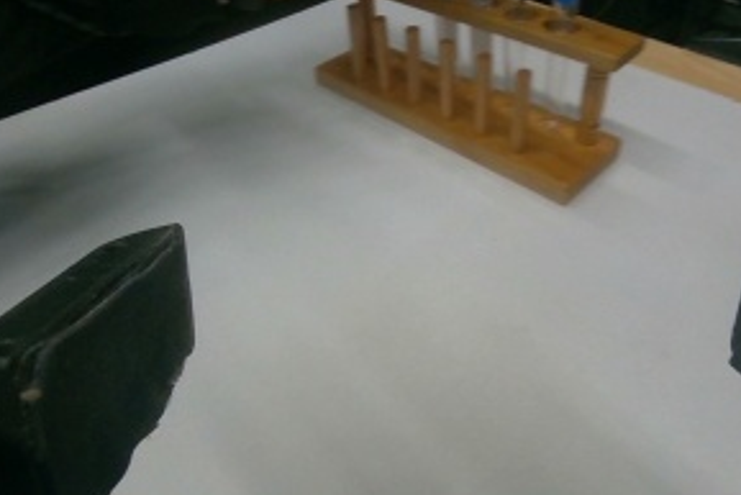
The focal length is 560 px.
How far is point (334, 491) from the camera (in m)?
0.222
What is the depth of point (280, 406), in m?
0.251
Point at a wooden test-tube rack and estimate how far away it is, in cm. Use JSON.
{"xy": [549, 150], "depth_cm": 36.2}
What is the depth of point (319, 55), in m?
0.508
